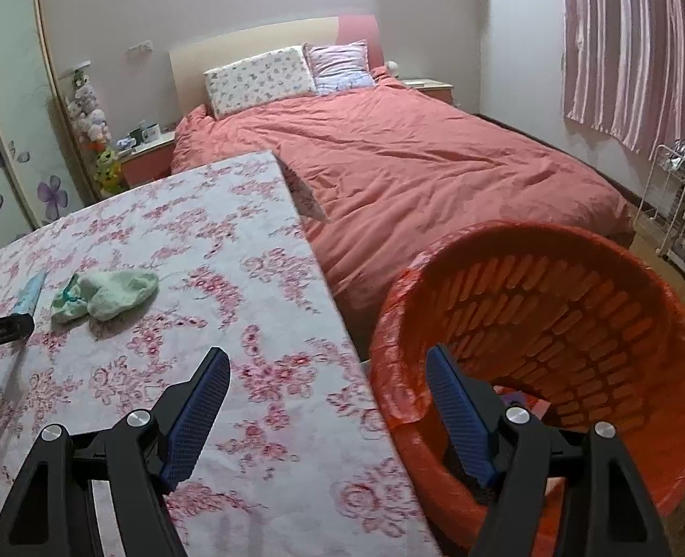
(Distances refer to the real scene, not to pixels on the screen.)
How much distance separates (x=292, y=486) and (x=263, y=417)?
41 mm

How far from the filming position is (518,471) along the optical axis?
5.5cm

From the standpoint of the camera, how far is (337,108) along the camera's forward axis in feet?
5.225

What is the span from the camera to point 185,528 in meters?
0.109

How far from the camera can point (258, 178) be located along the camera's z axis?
0.371 m

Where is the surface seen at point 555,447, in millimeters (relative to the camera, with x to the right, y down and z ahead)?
(55, 44, 64)

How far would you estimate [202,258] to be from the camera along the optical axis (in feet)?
0.861

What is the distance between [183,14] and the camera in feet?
4.781

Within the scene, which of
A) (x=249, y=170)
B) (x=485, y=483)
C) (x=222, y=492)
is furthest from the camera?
(x=249, y=170)

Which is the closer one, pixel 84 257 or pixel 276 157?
pixel 84 257

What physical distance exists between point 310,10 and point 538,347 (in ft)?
8.003

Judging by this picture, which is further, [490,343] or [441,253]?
[490,343]

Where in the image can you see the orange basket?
(569, 292)

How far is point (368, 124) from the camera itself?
134.0cm

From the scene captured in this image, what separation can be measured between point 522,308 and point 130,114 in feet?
8.053

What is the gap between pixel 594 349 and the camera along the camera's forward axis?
277 millimetres

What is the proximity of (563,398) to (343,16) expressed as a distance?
249.0cm

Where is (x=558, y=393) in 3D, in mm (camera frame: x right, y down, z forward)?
(270, 144, 332)

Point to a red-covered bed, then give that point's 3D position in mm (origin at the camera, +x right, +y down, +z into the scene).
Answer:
(409, 165), at (211, -348, 973)
